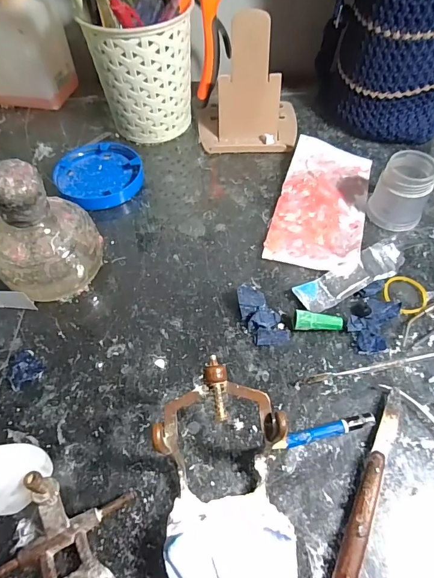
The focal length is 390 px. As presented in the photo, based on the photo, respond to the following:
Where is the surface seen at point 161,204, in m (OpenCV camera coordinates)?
(-0.050, -0.076, 0.354)

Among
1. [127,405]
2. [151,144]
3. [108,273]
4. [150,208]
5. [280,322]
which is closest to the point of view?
[127,405]

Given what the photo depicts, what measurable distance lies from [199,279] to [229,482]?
0.15 m

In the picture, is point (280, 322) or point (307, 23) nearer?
point (280, 322)

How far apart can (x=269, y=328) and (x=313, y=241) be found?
92 millimetres

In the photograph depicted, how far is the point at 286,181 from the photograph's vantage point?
1.186 feet

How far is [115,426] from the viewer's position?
0.24 meters

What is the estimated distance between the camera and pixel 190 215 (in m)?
0.35

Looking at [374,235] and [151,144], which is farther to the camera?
[151,144]

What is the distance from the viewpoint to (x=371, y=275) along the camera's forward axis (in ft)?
0.96

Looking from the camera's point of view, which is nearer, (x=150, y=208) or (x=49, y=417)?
(x=49, y=417)

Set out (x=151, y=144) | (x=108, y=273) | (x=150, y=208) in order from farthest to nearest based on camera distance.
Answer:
(x=151, y=144), (x=150, y=208), (x=108, y=273)

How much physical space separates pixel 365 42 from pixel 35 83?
32.8cm

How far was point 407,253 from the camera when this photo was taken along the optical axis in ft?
1.03

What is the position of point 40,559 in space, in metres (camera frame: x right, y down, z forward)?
(-0.088, 0.135, 0.196)

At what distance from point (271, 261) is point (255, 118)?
0.534ft

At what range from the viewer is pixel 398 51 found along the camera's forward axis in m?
0.32

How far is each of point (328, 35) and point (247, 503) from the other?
41.3 cm

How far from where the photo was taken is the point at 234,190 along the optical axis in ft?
1.19

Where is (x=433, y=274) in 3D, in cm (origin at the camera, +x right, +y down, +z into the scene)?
(16.7, -1.1, 30.2)

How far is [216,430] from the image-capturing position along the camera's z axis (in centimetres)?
23.9

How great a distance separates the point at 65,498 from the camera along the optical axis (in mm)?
220

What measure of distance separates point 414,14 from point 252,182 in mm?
177
